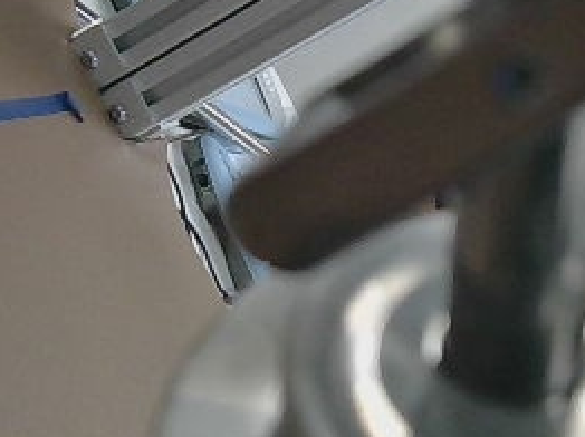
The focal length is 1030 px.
depth gap the spot at pixel x=5, y=63 vs the spot at pixel x=74, y=391 (centimeters): 7
the spot at pixel x=559, y=219 depth from viewpoint (centimeters): 10
the spot at pixel x=74, y=391 → the spot at pixel x=137, y=268 length (centimeters): 11
nearest pick (the spot at pixel x=99, y=192, the spot at pixel x=313, y=282): spot at pixel x=313, y=282
